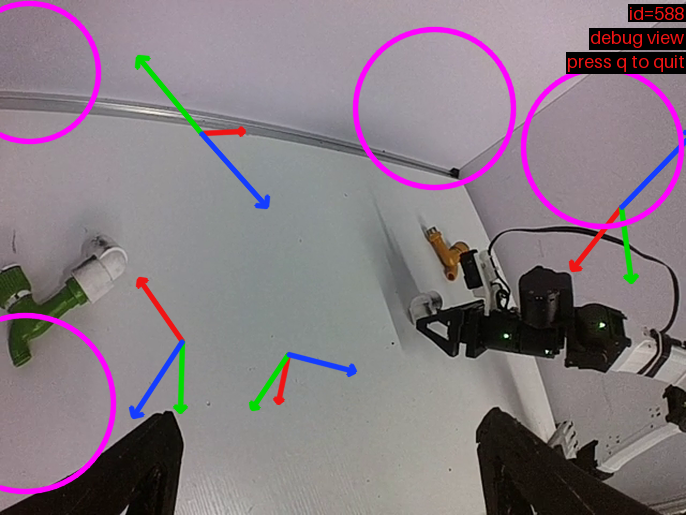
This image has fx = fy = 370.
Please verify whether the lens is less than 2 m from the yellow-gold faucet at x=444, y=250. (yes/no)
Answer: yes
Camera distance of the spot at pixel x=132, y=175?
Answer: 0.387 m.
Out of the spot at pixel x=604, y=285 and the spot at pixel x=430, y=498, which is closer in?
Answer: The spot at pixel x=430, y=498, it seems.
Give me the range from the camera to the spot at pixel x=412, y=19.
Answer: Roughly 0.462 m.
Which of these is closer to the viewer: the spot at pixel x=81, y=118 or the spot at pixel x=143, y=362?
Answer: The spot at pixel x=143, y=362 is closer to the camera.
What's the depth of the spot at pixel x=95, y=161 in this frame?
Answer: Estimated at 0.363 m.
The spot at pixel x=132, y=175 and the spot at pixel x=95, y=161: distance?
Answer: Straight line: 0.050 m.
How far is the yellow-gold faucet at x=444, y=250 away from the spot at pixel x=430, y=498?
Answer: It comes to 0.442 m.
